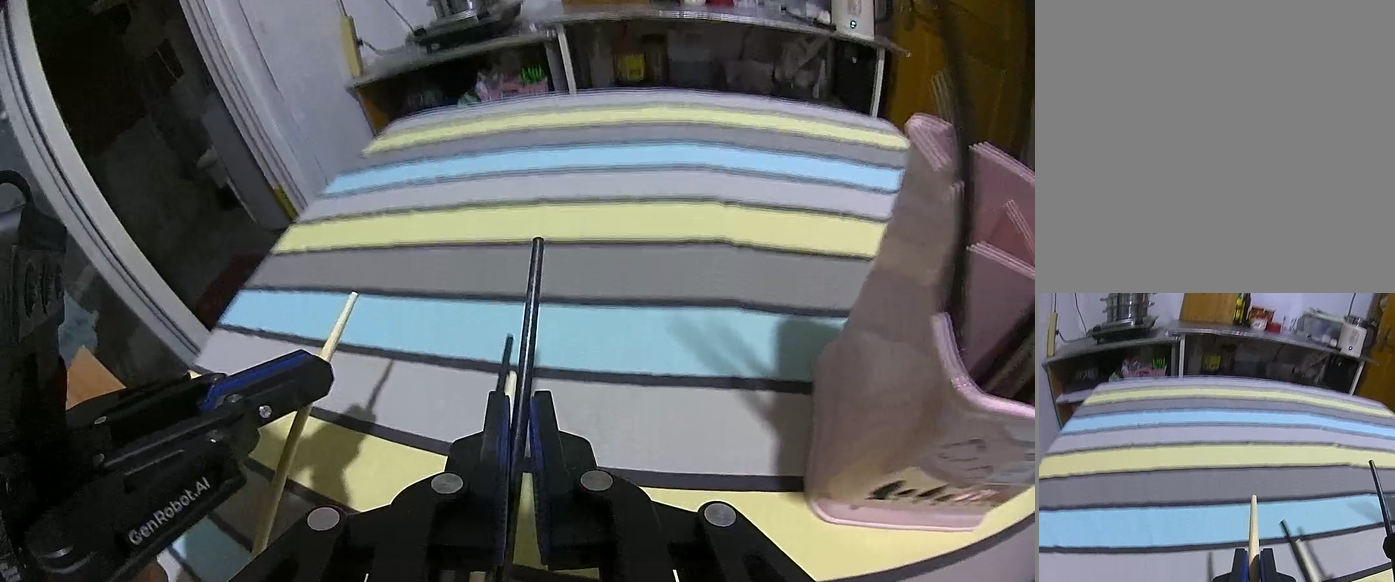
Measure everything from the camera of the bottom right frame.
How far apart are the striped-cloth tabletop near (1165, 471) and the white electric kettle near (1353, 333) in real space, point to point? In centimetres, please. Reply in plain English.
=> The striped-cloth tabletop near (1165, 471) and the white electric kettle near (1353, 333) are 131.9 centimetres apart.
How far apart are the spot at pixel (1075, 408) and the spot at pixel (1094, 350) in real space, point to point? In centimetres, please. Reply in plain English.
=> The spot at pixel (1075, 408) and the spot at pixel (1094, 350) are 42.0 centimetres apart.
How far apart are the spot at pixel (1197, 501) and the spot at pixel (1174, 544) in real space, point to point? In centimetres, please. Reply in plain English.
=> The spot at pixel (1197, 501) and the spot at pixel (1174, 544) are 5.7 centimetres apart.
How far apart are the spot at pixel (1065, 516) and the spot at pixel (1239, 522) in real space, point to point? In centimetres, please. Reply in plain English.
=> The spot at pixel (1065, 516) and the spot at pixel (1239, 522) are 19.2 centimetres apart.
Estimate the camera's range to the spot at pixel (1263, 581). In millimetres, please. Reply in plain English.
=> The distance from the camera to the spot at pixel (1263, 581) is 84 millimetres.
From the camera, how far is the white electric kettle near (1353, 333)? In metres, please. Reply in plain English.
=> Measured from the camera, the white electric kettle near (1353, 333) is 1.097 metres away.
